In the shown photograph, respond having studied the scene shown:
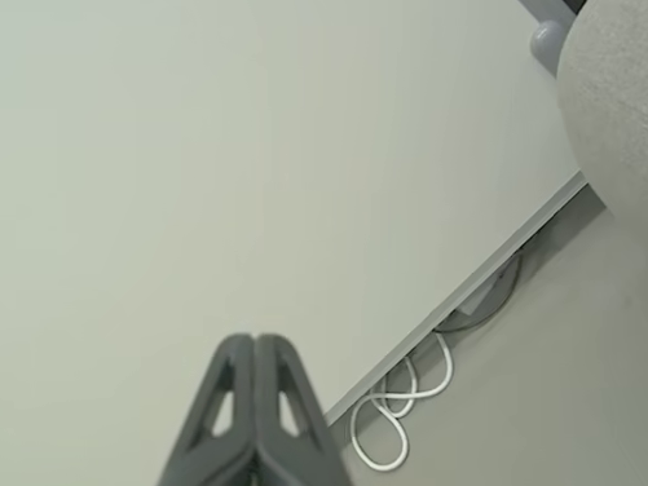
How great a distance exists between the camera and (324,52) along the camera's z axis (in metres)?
0.701

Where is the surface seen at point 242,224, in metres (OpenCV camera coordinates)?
(-0.100, -0.022, 0.762)

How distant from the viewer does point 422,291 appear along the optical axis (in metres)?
0.840

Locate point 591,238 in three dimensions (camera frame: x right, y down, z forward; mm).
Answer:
(331, -3, 835)

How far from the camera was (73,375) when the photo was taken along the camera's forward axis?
811mm

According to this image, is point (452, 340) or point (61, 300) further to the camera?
point (452, 340)

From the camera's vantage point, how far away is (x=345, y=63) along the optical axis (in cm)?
70.9

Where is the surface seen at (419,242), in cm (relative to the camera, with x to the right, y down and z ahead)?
(11.5, 0.1, 81.1)

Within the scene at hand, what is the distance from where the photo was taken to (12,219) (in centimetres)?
71.4

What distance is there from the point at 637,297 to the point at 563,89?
0.351 meters

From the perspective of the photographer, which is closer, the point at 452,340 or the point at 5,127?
the point at 5,127

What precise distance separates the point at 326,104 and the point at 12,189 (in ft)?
1.200

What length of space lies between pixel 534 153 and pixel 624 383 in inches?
11.06

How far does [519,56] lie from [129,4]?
414mm

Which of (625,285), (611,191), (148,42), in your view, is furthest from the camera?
(625,285)

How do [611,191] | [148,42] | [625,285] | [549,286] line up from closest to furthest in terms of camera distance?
[611,191] < [148,42] < [625,285] < [549,286]

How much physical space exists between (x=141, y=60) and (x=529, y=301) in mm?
557

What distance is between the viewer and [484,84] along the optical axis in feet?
2.436

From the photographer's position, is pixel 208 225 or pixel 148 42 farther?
pixel 208 225

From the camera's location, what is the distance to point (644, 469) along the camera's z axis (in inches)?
23.41

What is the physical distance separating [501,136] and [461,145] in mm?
47

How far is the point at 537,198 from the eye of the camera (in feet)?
2.661

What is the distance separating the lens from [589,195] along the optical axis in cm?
88.5
